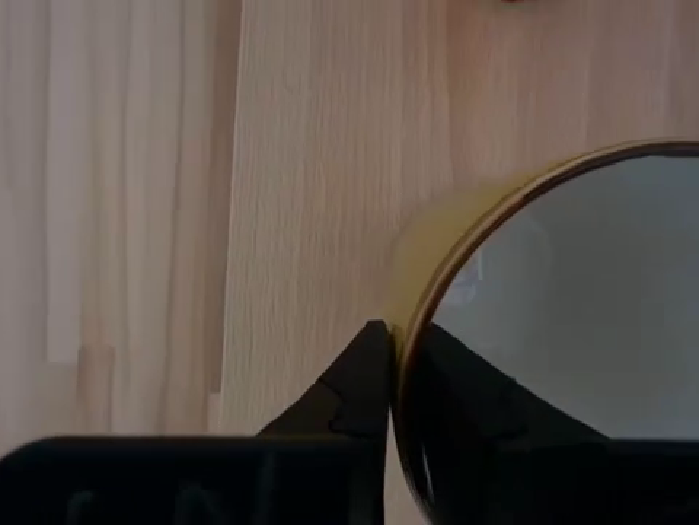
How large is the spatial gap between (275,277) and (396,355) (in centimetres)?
11.6

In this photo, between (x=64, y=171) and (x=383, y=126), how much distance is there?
0.854 ft

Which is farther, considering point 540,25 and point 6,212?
point 6,212

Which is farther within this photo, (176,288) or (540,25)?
(176,288)

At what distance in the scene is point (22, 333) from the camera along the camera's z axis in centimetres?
34.7

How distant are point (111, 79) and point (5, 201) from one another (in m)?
0.116

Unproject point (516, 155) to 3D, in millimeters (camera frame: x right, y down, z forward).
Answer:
(71, -46, 199)

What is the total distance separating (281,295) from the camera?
20.1 centimetres

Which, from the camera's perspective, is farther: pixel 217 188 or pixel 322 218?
pixel 217 188

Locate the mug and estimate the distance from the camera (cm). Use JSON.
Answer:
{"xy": [469, 401], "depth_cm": 6.9}

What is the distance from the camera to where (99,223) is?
343 millimetres

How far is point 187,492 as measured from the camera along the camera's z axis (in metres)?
0.036

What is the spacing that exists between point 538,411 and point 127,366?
0.348 m

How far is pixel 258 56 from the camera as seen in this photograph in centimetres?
19.4

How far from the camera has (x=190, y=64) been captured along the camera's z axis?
0.337 meters

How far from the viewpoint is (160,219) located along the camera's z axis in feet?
1.127

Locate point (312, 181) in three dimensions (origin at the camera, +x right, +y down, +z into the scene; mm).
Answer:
(-15, -34, 198)

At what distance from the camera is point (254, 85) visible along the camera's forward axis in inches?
7.67
